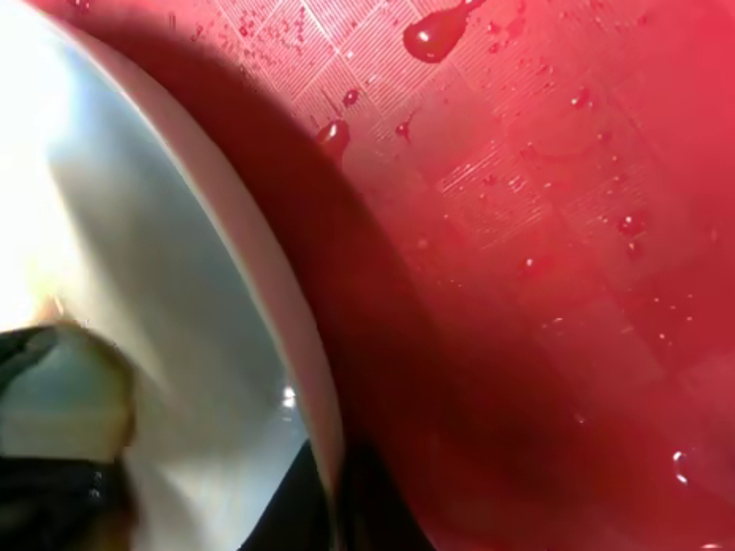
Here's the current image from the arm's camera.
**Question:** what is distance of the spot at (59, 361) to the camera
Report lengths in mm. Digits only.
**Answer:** 114

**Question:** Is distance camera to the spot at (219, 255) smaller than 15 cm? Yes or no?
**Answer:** yes

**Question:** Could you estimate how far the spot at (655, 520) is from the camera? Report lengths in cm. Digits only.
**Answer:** 7.4

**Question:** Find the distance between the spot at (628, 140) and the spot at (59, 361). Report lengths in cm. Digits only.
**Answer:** 12.0

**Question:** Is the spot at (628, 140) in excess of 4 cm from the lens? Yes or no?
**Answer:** yes

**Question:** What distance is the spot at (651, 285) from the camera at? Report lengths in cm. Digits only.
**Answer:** 6.7

